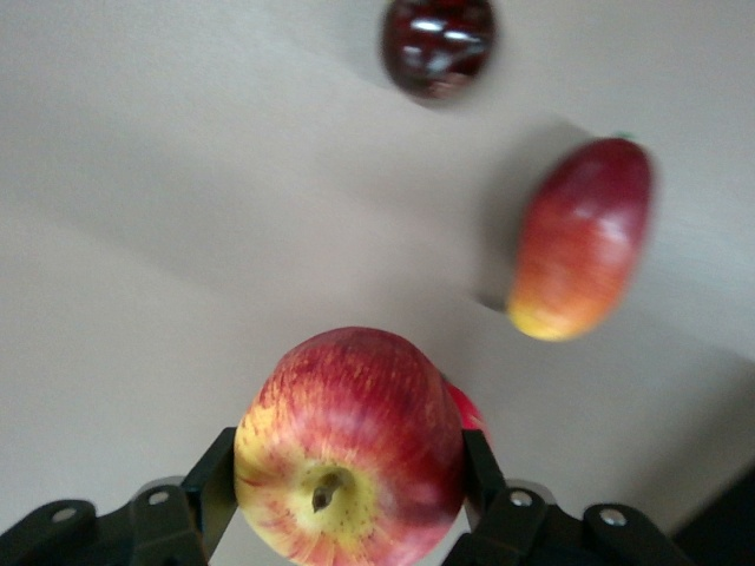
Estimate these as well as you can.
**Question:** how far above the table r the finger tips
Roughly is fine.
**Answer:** about 161 mm

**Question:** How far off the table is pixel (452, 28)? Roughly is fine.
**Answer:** about 48 mm

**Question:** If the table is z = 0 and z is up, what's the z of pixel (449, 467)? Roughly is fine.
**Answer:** about 190 mm

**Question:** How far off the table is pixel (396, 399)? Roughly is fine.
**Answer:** about 188 mm

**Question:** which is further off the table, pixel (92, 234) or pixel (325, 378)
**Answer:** pixel (325, 378)

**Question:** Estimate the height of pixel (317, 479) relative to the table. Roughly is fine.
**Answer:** about 196 mm

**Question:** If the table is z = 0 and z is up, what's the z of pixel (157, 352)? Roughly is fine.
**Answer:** about 0 mm

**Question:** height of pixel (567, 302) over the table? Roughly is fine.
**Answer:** about 52 mm

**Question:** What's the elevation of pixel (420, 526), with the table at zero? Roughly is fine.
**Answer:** about 198 mm

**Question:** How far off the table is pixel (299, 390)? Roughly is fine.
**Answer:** about 189 mm

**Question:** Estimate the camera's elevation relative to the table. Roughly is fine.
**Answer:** about 295 mm

